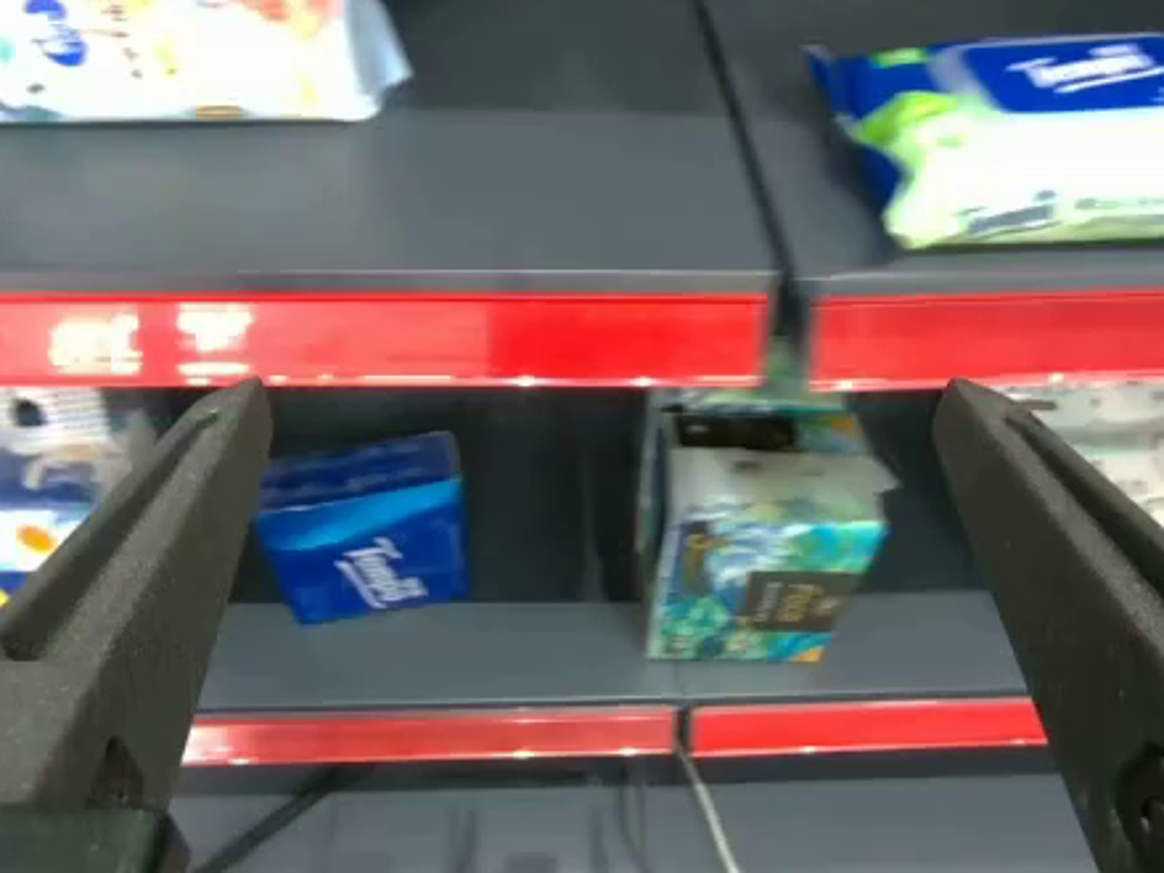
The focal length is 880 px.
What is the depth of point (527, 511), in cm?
79.4
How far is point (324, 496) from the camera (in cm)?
62.6
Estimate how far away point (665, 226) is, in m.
0.389
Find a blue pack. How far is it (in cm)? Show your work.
Position in the image: (361, 535)
Edges: (260, 546), (464, 512)
Span in pixels = sqrt((464 - 260)^2 + (546 - 512)^2) = 207 px
Actual span ≈ 15.0 cm
Depth = focal length * actual span / span in pixels = 880 * 15.0 / 207 = 63.8 cm
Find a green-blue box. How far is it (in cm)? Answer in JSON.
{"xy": [763, 535], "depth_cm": 56.0}
